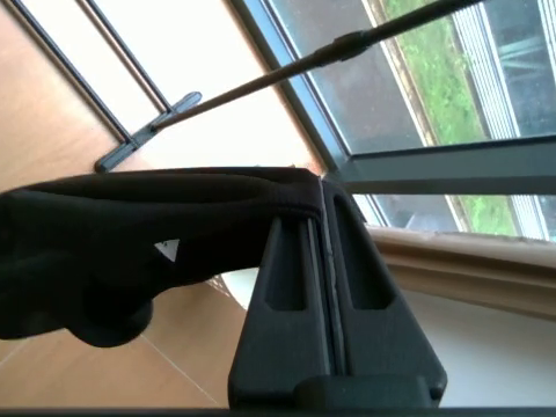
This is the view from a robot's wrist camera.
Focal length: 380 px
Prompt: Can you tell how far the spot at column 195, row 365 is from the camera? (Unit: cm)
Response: The camera is 120.5 cm from the spot at column 195, row 365.

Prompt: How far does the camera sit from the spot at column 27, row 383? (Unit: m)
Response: Close to 0.945 m.

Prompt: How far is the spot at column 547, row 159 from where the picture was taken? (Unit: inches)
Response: The camera is 32.4 in from the spot at column 547, row 159.

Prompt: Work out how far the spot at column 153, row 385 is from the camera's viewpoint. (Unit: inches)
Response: It's roughly 44.6 in from the lens.

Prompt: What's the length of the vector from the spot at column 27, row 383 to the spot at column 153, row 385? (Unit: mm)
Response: Looks like 330 mm.

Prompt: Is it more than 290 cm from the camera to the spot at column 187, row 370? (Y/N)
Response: N

